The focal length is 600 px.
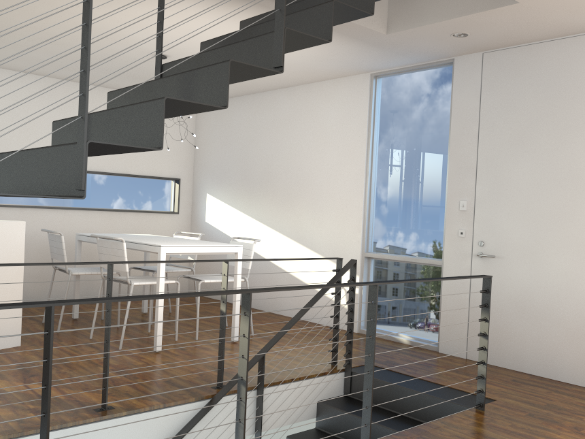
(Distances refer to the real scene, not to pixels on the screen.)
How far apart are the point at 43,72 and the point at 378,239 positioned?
347 centimetres

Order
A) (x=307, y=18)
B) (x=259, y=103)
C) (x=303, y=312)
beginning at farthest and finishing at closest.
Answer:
1. (x=259, y=103)
2. (x=303, y=312)
3. (x=307, y=18)

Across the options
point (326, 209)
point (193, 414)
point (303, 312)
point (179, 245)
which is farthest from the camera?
point (326, 209)

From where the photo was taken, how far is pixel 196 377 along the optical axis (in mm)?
3498

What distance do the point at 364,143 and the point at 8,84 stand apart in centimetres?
336

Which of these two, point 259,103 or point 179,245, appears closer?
point 179,245

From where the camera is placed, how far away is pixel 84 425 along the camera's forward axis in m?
2.70

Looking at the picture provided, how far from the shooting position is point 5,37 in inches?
176

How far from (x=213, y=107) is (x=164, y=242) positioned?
8.04ft

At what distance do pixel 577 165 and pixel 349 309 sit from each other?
1.69m

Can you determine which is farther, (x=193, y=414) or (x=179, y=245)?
(x=179, y=245)

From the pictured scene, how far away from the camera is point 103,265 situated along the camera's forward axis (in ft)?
14.1

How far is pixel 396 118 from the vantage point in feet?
16.3

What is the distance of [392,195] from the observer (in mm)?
4980

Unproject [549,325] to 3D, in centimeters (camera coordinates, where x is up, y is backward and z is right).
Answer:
(-68, -394, 166)

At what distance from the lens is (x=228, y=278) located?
473cm

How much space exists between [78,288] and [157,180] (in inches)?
80.5

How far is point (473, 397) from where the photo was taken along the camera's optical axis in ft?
11.3

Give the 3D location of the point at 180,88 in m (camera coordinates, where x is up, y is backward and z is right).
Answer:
(0.49, -2.27, -0.42)

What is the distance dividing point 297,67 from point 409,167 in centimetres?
125

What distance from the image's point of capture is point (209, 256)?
6723 millimetres

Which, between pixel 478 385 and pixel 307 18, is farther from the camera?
pixel 478 385

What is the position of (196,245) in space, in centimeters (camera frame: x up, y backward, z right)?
(-18, -421, -68)
